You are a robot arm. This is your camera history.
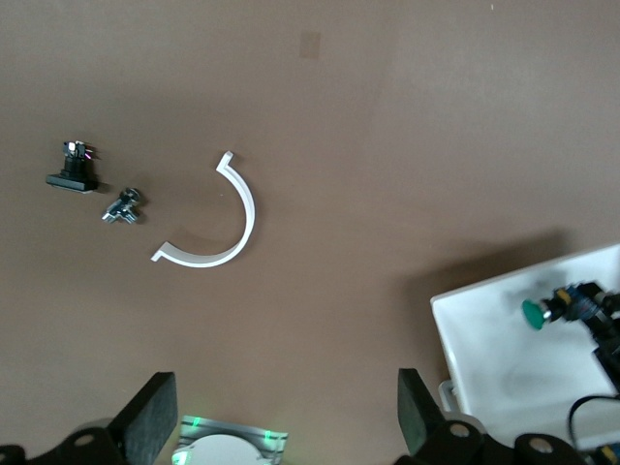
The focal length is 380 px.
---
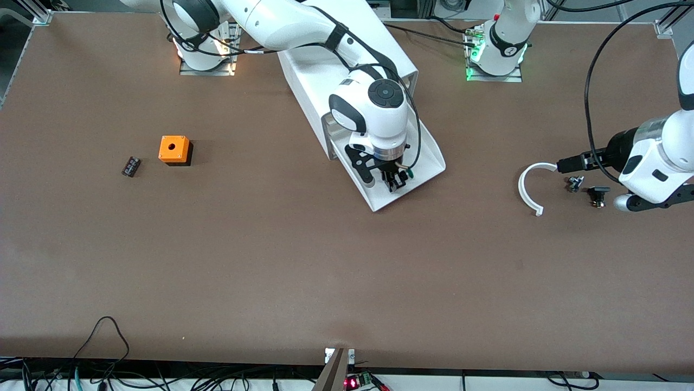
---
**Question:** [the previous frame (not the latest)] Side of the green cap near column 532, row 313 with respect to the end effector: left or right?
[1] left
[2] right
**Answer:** 2

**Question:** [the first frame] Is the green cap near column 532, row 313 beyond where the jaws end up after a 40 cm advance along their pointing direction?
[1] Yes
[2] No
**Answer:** 2

